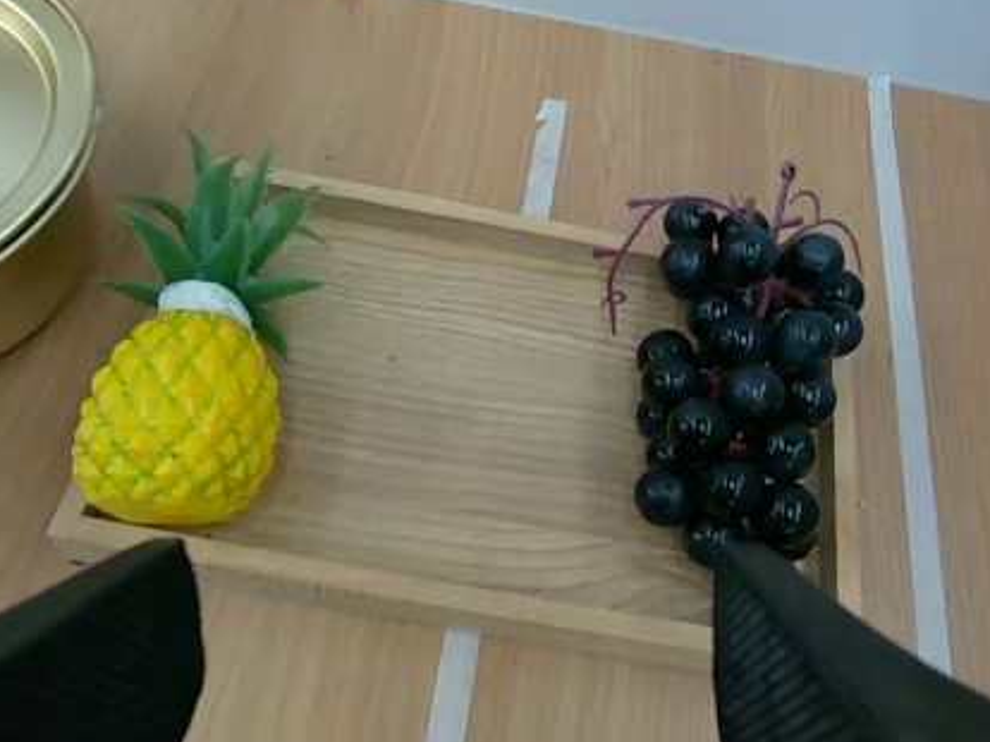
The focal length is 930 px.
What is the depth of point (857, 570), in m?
0.313
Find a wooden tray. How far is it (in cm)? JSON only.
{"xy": [450, 487], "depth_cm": 32.7}
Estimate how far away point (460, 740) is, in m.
0.292
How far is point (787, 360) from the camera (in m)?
0.317
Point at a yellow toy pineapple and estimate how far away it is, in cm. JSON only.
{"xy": [180, 415], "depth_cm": 26.7}
